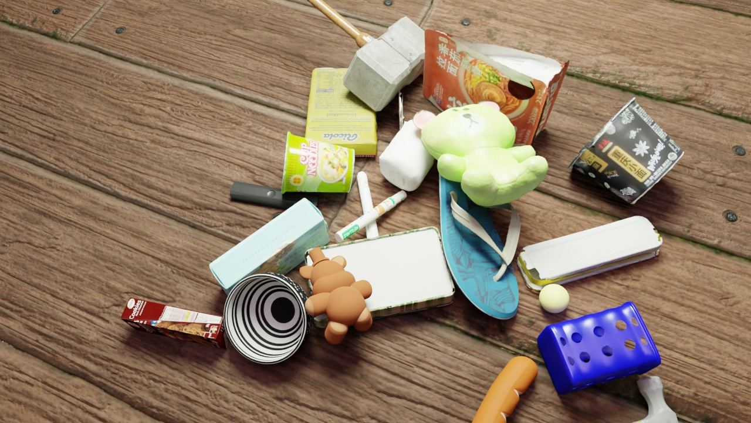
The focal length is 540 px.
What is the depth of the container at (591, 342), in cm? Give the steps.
Edge pixels: (545, 364), (650, 334)
Actual size ≈ 14.2 cm
Size in the image = √((650 − 545)² + (364 − 334)²) = 109 px
Distance from the camera = focal length × actual size / size in the image = 540 × 14.2 / 109 = 70.3 cm
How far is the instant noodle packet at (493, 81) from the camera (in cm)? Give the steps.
Edge pixels: (423, 72), (554, 104)
Actual size ≈ 21.8 cm
Size in the image = √((554 − 423)² + (104 − 72)²) = 135 px
Distance from the camera = focal length × actual size / size in the image = 540 × 21.8 / 135 = 87.2 cm
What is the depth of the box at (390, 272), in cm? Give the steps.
Edge pixels: (324, 254), (439, 232)
Actual size ≈ 17.0 cm
Size in the image = √((439 − 324)² + (254 − 232)²) = 117 px
Distance from the camera = focal length × actual size / size in the image = 540 × 17.0 / 117 = 78.5 cm
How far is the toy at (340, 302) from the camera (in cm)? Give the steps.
Edge pixels: (336, 256), (335, 344)
Actual size ≈ 11.8 cm
Size in the image = √((336 − 335)² + (344 − 256)²) = 88 px
Distance from the camera = focal length × actual size / size in the image = 540 × 11.8 / 88 = 72.4 cm
